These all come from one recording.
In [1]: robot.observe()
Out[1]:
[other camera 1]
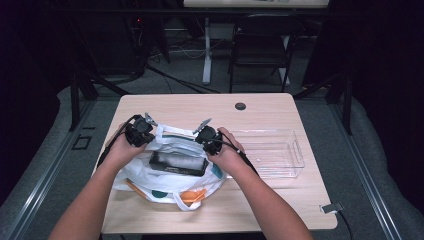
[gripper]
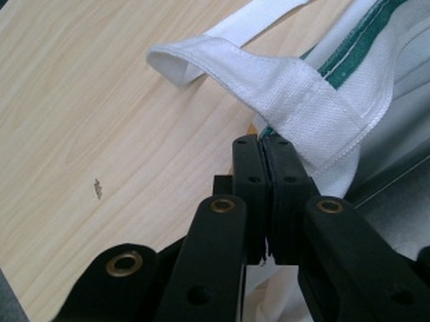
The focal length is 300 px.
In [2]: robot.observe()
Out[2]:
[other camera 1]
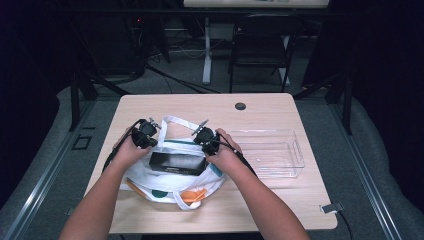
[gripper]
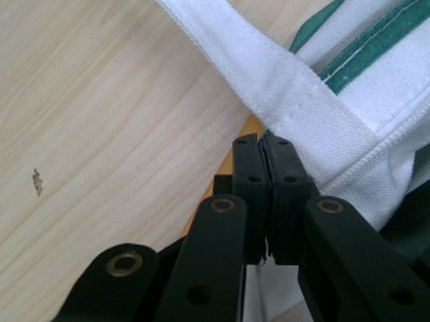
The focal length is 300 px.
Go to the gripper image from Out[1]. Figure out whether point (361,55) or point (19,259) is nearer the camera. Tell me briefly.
That's point (361,55).
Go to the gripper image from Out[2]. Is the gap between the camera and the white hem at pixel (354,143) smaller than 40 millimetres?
No.
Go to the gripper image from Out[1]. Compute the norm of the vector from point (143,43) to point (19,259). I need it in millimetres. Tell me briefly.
202 millimetres or so.
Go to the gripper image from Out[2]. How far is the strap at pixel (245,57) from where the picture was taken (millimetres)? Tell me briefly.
About 120 millimetres from the camera.
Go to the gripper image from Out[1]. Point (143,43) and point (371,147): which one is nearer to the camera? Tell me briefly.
It's point (371,147).
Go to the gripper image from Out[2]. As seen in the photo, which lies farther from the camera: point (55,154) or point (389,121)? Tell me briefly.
Point (55,154), I'd say.
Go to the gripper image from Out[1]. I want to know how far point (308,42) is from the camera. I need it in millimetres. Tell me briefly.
Estimated at 199 millimetres.
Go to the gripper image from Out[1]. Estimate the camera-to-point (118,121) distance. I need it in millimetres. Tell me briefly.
About 243 millimetres.
